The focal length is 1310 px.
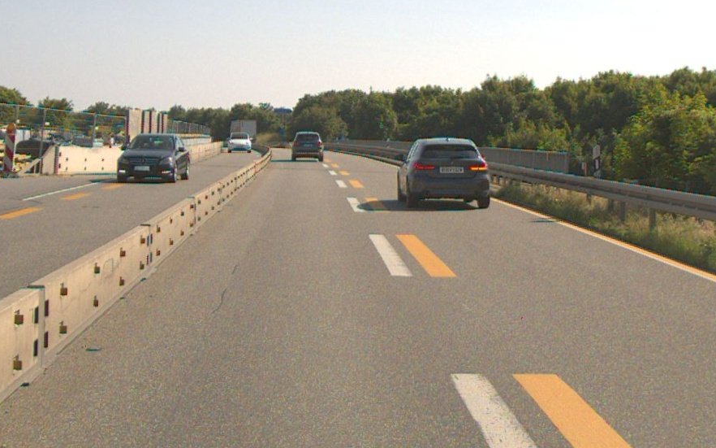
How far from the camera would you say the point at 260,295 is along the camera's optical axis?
12820 millimetres

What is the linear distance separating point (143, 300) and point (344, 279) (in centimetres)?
272

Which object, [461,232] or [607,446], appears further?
[461,232]

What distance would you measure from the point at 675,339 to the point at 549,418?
10.7ft

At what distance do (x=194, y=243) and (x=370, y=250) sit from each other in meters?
2.74

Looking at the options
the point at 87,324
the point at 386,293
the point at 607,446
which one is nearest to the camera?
the point at 607,446

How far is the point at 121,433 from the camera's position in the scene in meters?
6.83

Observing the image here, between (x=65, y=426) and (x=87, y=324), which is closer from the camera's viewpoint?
(x=65, y=426)

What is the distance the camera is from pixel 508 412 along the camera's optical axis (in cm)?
765

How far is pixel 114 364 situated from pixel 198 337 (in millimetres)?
1457

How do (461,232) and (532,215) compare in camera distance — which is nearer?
(461,232)

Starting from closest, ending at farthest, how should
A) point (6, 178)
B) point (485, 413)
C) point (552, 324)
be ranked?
point (485, 413) → point (552, 324) → point (6, 178)

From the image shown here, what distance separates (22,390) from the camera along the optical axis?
25.8ft

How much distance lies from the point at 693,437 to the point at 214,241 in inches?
483

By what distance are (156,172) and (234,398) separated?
3277 cm

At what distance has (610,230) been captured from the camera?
21.7 m

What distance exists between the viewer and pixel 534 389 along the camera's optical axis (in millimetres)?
8276

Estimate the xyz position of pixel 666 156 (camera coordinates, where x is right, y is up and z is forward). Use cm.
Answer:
(837, 175, 3566)

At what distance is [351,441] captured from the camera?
6762mm

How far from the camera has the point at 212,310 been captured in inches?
463

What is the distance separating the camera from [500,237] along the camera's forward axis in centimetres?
2020

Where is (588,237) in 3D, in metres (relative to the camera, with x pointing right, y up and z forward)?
(3.49, -0.20, 20.00)

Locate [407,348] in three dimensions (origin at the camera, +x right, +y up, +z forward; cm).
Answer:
(37, -87, 980)
